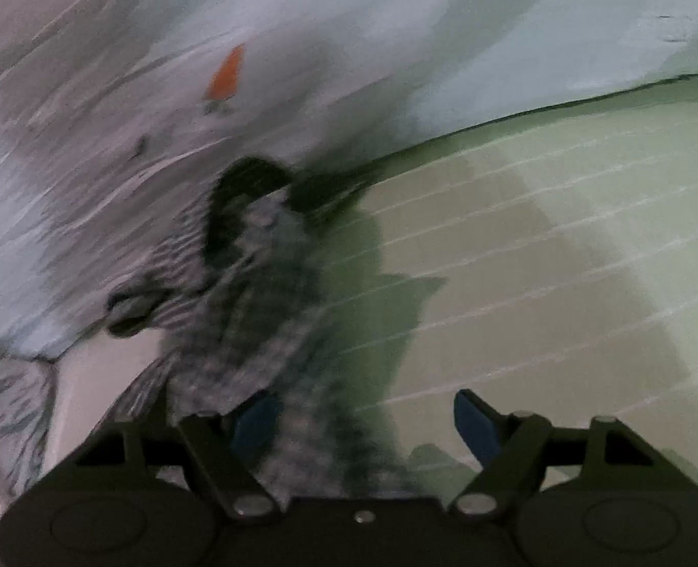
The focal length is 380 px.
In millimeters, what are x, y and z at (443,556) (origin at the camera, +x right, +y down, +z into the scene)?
(13, 38, 42)

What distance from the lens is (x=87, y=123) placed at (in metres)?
0.313

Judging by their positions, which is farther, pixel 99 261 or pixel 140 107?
pixel 99 261

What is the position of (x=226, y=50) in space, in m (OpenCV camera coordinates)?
(-0.108, -0.203, 0.273)

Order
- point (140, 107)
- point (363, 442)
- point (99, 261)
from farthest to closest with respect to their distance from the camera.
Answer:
1. point (99, 261)
2. point (140, 107)
3. point (363, 442)

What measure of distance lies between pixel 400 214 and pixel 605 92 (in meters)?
0.256

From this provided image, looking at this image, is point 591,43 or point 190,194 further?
point 190,194

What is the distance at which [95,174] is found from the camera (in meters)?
0.358

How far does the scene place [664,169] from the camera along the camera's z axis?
0.216 metres

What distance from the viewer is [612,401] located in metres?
0.161

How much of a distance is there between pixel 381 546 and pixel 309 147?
35.3cm

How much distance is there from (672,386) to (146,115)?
1.541 feet

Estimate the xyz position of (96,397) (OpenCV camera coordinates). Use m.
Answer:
(-0.345, 0.148, 0.415)

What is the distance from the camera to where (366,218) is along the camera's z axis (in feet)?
1.163

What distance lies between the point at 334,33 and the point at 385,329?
0.244 m

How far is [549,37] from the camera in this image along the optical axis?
0.256m

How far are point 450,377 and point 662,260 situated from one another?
0.164m

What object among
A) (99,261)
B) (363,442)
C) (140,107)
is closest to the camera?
(363,442)

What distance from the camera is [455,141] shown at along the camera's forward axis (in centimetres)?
36.0

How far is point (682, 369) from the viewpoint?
5.72 inches

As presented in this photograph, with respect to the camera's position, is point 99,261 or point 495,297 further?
point 99,261

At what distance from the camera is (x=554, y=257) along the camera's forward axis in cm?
23.3

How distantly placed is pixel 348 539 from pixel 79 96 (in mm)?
442
